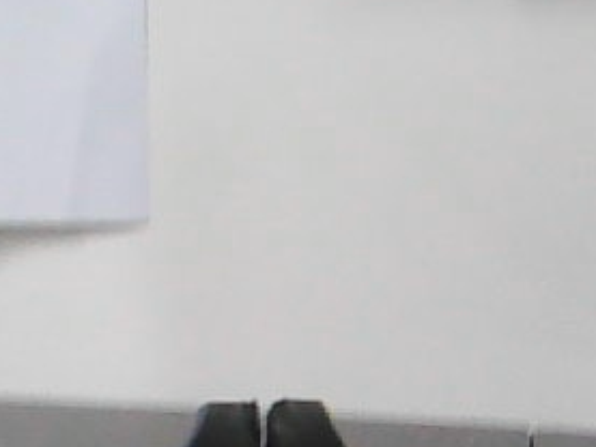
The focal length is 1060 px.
[request] Quick one: depth of the surface at x=295, y=372 (millimeters)? Roughly is fine.
[reply] Its depth is about 646 millimetres.
[request] How far does the surface at x=295, y=372 sit from the surface at x=136, y=207 (millimeters)? Roughly is fine.
[reply] Straight line: 139 millimetres.
[request] Where along the depth axis is the surface at x=418, y=41, counting from the camera (millimeters)? Roughly is fine.
[reply] Roughly 597 millimetres.
